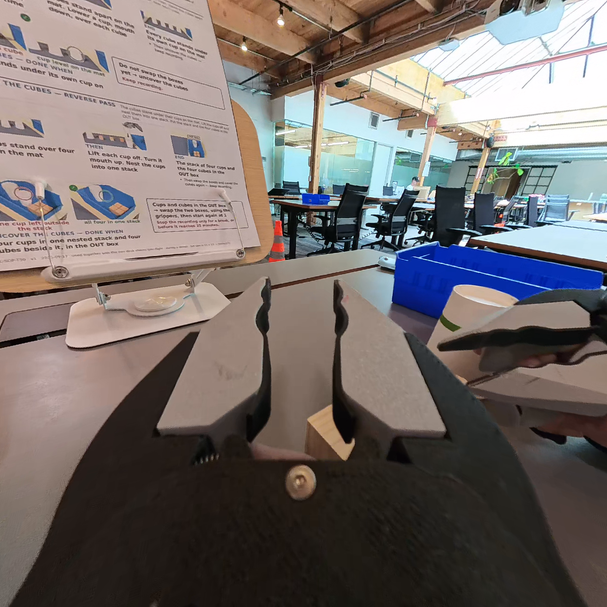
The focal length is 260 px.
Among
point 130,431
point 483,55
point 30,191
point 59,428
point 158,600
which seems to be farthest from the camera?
point 483,55

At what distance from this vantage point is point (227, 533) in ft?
0.142

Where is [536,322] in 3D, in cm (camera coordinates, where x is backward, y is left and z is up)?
(-16.4, -14.9, -1.2)

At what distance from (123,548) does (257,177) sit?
0.429 m

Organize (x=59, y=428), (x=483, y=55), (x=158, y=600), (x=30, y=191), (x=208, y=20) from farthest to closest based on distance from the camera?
(x=483, y=55)
(x=208, y=20)
(x=30, y=191)
(x=59, y=428)
(x=158, y=600)

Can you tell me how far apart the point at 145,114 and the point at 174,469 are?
1.294ft

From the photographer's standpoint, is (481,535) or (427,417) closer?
(481,535)

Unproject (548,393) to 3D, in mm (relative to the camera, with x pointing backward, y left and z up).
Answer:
(-132, -127, -46)

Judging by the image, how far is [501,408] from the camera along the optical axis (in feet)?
0.907

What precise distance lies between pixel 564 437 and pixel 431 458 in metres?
0.268

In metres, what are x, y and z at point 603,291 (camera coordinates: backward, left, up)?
(-0.184, -0.215, 0.009)

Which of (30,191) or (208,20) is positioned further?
(208,20)

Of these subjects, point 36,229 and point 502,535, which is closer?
point 502,535

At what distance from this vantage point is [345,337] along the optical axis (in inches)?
3.61

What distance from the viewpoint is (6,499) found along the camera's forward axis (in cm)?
17.3

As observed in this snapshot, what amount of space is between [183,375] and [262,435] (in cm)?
18.1

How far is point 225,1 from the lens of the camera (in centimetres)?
389.6

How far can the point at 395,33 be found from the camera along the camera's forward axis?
13.060 ft

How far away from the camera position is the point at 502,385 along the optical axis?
0.455 ft

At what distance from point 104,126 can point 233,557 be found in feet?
1.294

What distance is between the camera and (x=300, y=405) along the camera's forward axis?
264mm

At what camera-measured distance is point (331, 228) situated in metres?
3.163

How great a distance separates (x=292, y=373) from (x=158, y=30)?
0.454 m
